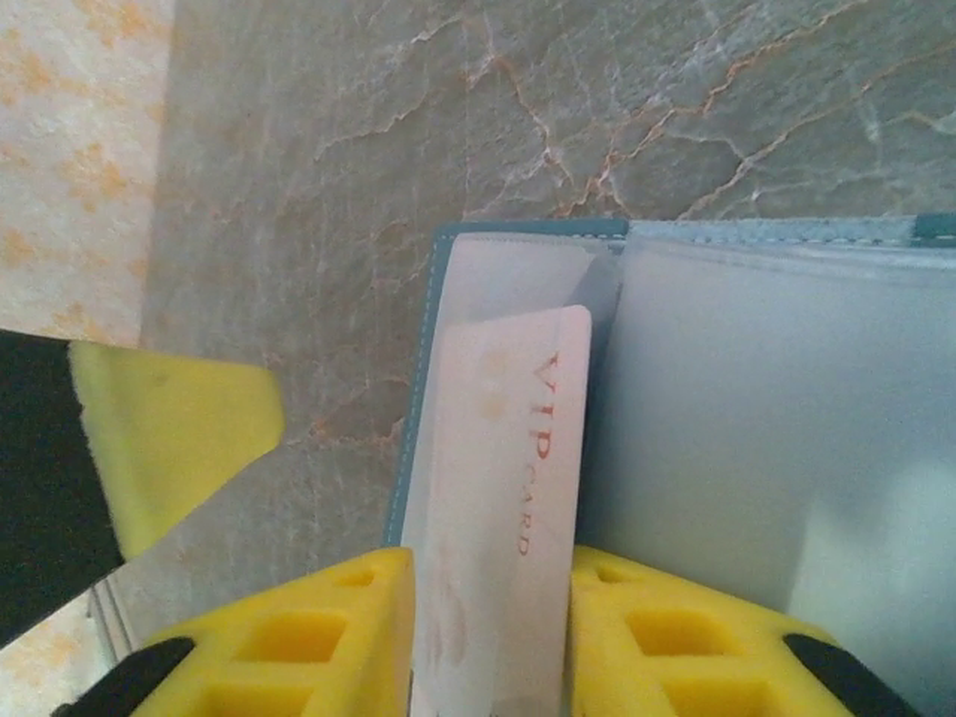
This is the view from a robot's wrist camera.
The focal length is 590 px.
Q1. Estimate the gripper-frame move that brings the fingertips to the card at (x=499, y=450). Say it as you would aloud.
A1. right by zero centimetres, up by two centimetres and forward by one centimetre

